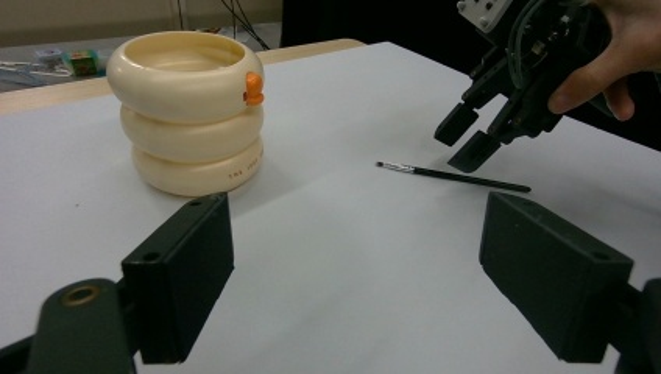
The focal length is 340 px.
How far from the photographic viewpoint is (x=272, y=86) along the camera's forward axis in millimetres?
436

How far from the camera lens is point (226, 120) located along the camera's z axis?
0.229 m

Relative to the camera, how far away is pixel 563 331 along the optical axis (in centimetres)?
7.2

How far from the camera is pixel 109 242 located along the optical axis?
0.220 meters

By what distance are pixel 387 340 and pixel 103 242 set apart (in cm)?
19.0

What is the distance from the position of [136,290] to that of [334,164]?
10.42 inches

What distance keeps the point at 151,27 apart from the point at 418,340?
165.9 cm

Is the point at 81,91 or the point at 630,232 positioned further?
the point at 81,91

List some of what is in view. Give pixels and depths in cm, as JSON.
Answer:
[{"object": "brush", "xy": [451, 176], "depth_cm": 32.7}, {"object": "cream holder", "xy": [187, 109], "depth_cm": 20.8}]

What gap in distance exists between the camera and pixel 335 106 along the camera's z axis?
1.356 ft

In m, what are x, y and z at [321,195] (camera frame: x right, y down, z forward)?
(-0.007, 0.007, 0.286)

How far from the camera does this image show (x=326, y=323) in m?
0.199

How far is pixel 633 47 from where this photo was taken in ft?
0.663

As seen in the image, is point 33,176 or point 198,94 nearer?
point 198,94

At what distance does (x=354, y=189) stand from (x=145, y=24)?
60.03 inches

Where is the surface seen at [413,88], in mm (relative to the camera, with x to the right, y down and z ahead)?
(120, -143, 487)

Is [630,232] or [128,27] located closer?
[630,232]

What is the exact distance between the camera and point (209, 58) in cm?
27.7
